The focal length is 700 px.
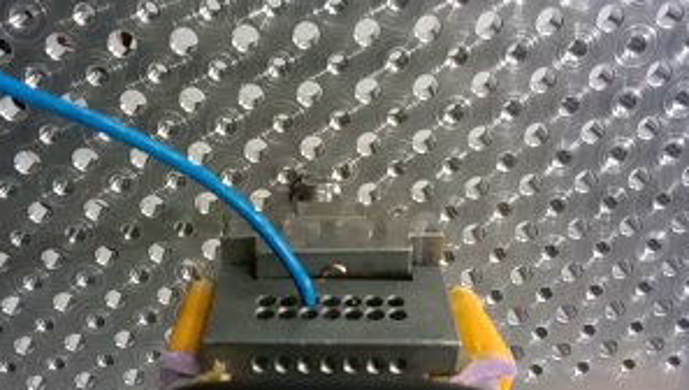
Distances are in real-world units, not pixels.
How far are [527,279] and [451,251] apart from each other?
34 mm

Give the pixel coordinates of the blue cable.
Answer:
(63,112)

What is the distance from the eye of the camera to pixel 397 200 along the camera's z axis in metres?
0.257

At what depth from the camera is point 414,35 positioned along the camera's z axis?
23.0cm

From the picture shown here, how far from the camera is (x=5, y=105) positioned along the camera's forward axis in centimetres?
23.0

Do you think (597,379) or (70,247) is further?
(597,379)

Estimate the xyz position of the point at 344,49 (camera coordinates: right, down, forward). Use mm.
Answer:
(0, -48, 230)

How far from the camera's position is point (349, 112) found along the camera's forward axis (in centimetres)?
24.0

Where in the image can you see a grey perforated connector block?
[332, 323]

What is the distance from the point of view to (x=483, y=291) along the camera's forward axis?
0.912 ft

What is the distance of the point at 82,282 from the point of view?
26.4 cm

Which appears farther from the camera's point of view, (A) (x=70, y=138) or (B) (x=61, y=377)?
(B) (x=61, y=377)

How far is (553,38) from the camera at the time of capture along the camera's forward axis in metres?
0.233

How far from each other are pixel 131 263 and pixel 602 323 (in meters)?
0.190

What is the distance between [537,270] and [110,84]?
0.172 meters

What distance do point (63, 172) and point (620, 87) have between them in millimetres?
195

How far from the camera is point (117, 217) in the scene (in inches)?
9.92

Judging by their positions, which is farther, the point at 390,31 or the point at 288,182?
the point at 288,182

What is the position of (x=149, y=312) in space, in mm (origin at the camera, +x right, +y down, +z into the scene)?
(-77, 46, 273)
